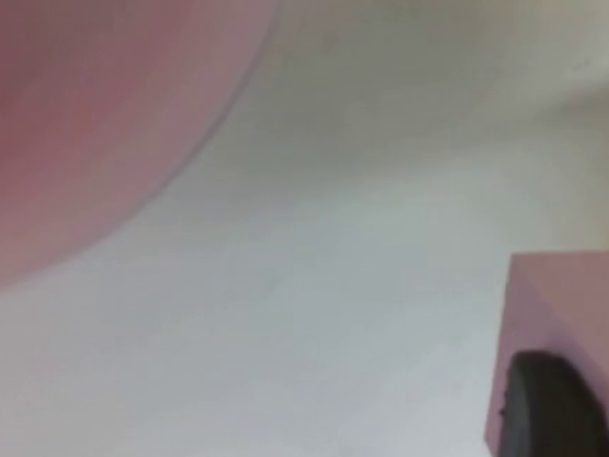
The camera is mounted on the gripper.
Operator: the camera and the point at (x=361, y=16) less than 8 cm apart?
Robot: no
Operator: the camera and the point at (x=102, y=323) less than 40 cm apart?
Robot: yes
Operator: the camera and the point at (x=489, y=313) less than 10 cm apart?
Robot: no
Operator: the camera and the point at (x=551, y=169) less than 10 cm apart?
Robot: no
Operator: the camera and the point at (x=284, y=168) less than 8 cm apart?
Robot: no
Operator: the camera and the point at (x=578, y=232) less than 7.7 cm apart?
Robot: no
